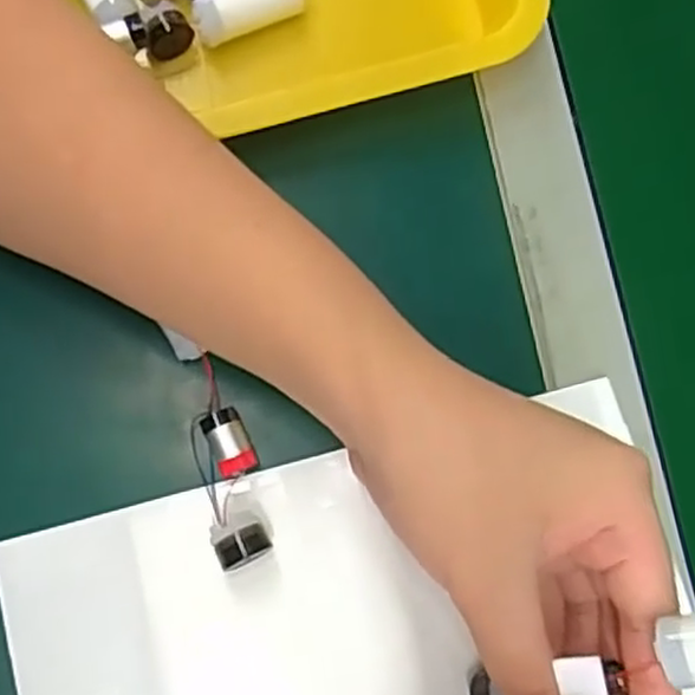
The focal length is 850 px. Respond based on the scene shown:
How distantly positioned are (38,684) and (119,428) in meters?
0.103

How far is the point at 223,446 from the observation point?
1.110ft

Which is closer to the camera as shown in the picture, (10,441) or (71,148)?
(71,148)

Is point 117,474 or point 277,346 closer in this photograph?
point 277,346

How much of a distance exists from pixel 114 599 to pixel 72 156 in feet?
0.580

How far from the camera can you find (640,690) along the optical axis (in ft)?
0.908

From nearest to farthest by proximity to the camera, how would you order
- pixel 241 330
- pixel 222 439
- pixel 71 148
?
pixel 71 148 < pixel 241 330 < pixel 222 439

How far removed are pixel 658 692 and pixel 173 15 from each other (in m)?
0.325

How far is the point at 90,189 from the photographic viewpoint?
10.56 inches

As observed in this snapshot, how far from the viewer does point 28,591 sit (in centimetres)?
33.6

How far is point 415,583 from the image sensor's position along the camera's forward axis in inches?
13.30

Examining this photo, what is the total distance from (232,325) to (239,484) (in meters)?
0.086

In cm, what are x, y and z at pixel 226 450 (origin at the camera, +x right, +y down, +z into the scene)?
(-4.9, 4.2, 33.9)

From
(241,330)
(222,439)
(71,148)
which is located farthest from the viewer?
(222,439)

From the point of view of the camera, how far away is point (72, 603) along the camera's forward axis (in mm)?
336

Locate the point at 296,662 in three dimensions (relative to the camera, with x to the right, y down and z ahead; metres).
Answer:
(-0.020, 0.123, 0.332)

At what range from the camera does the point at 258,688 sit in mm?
330

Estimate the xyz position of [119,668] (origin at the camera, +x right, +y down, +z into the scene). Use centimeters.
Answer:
(-8.9, 12.5, 33.0)

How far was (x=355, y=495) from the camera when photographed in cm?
34.6

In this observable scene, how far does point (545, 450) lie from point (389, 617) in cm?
11.2

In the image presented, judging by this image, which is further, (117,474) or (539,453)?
(117,474)

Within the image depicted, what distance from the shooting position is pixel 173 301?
29.3 cm

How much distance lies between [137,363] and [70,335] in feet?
0.099
